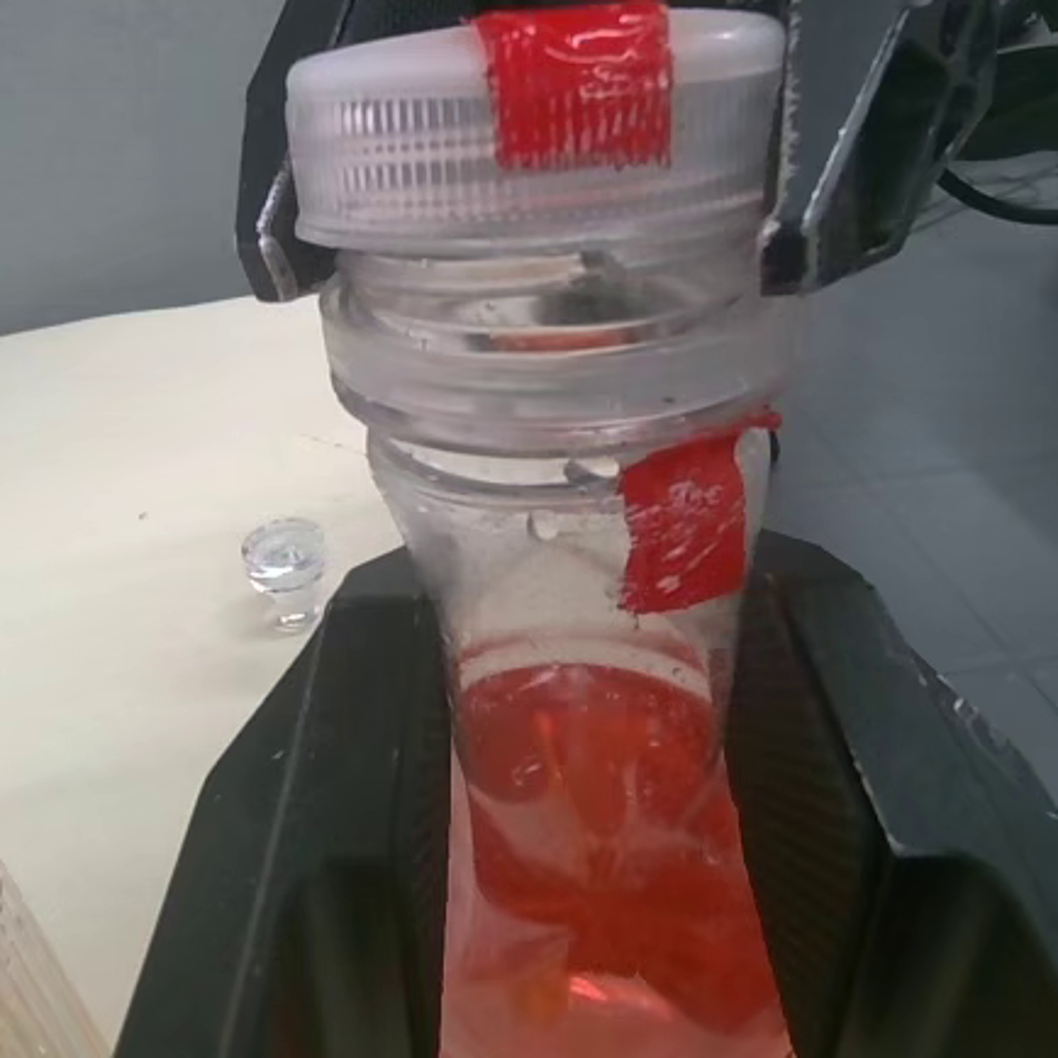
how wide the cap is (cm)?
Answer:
1.4
